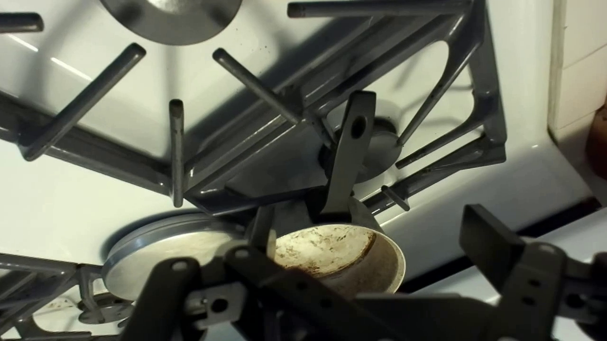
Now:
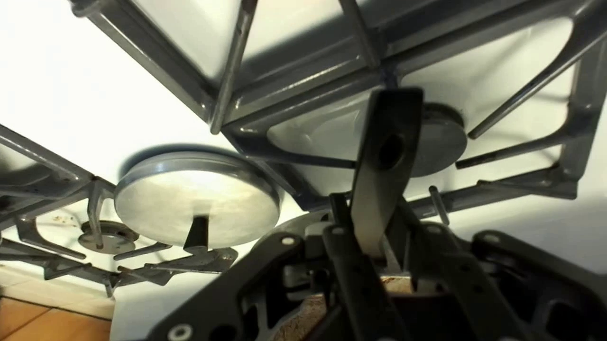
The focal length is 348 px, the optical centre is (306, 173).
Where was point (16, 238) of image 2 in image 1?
[18, 337]
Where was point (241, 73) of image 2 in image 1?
[186, 143]
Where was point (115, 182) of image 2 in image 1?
[100, 263]
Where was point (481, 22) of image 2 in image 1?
[376, 60]
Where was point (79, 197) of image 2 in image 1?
[69, 285]
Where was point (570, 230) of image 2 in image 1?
[511, 184]
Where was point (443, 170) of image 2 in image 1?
[390, 167]
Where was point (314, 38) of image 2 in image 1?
[242, 100]
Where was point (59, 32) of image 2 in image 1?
[11, 165]
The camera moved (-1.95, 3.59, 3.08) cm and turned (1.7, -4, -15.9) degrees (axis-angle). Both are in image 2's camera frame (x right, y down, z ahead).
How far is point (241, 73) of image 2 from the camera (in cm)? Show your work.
In image 1: (186, 143)
Lens distortion: small
Corrected for the turn = (186, 143) rotated by (-1.7, 4, 15.9) degrees = (224, 126)
Shift in y = 126 - 73 = 53 px
Pixels from centre = 126 - 173 = -47 px
Depth = (focal length · move down - pixels from centre · move ahead) / shift = (348 · 3.59 - (-47) · 3.08) / 53 = (1249.32 - (-144.76)) / 53 = 1394.08 / 53 = 26.3 cm
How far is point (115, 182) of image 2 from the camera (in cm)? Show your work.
In image 1: (100, 263)
Lens distortion: small
Corrected for the turn = (100, 263) rotated by (-1.7, 4, 15.9) degrees = (113, 215)
Shift in y = 215 - 182 = 33 px
Pixels from centre = 215 - 173 = 42 px
Depth = (focal length · move down - pixels from centre · move ahead) / shift = (348 · 3.59 - 42 · 3.08) / 33 = (1249.32 - 129.36) / 33 = 1119.96 / 33 = 33.9 cm
